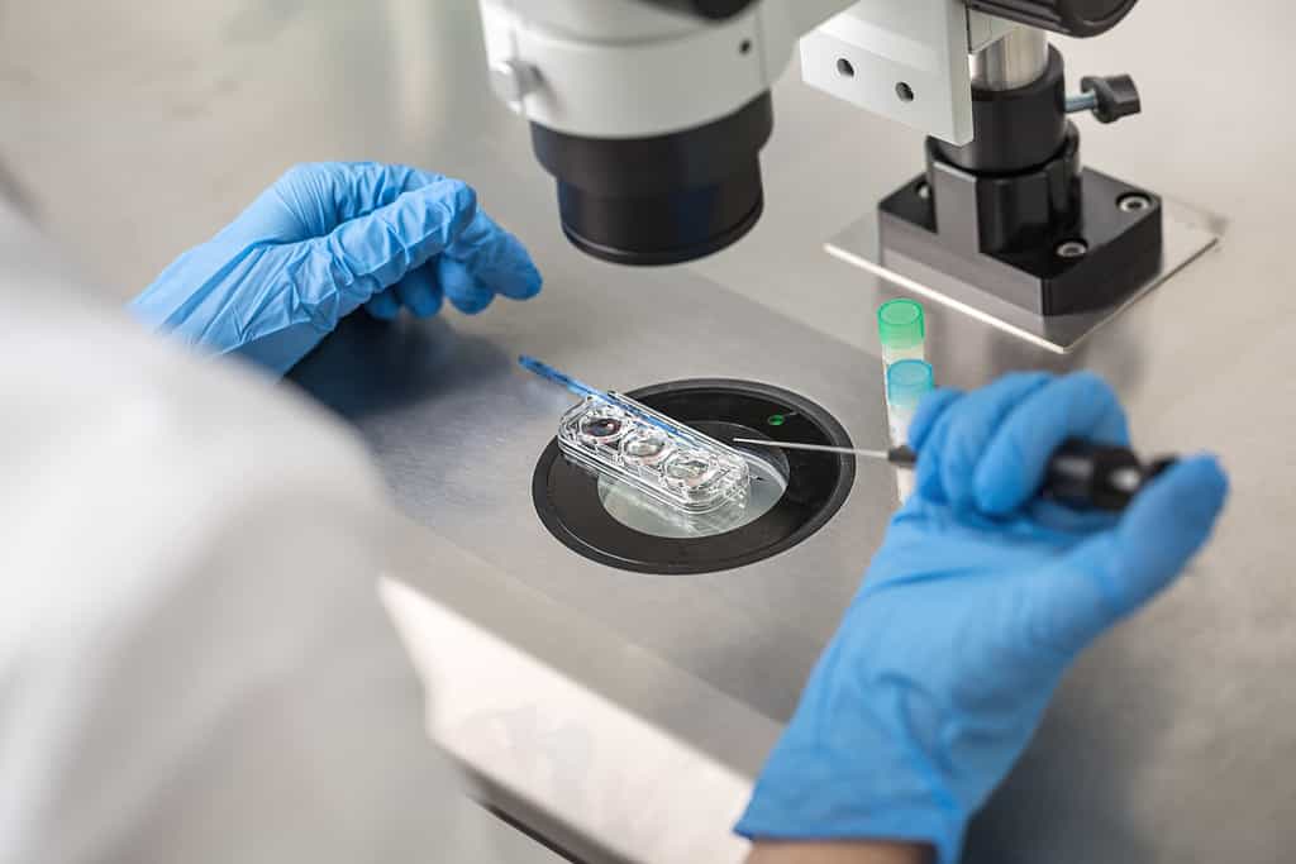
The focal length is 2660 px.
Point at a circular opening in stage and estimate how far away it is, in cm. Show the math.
Position in the image: (716, 533)
Opposite edges: (543, 523), (849, 444)
Apparent size = sqrt((849 - 543)^2 + (523 - 444)^2) = 316 px
True size ≈ 11.3 cm
Distance = focal length * true size / apparent size = 2660 * 11.3 / 316 = 95.1 cm
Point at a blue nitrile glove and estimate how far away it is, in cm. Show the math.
Position in the image: (337, 261)
Opposite edges: (130, 308), (508, 233)
Apparent size = sqrt((508 - 130)^2 + (308 - 233)^2) = 385 px
True size ≈ 14.9 cm
Distance = focal length * true size / apparent size = 2660 * 14.9 / 385 = 102.9 cm
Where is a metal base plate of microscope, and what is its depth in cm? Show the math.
Position in the image: (987, 294)
Opposite edges: (828, 252), (1218, 239)
Apparent size = sqrt((1218 - 828)^2 + (252 - 239)^2) = 390 px
True size ≈ 15.0 cm
Distance = focal length * true size / apparent size = 2660 * 15.0 / 390 = 102.3 cm
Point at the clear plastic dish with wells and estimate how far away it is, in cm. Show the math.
Position in the image: (653, 454)
Opposite edges: (562, 419), (747, 491)
Apparent size = sqrt((747 - 562)^2 + (491 - 419)^2) = 199 px
True size ≈ 7.2 cm
Distance = focal length * true size / apparent size = 2660 * 7.2 / 199 = 96.2 cm
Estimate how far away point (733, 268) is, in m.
1.06
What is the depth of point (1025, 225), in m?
1.00
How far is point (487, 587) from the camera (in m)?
0.93
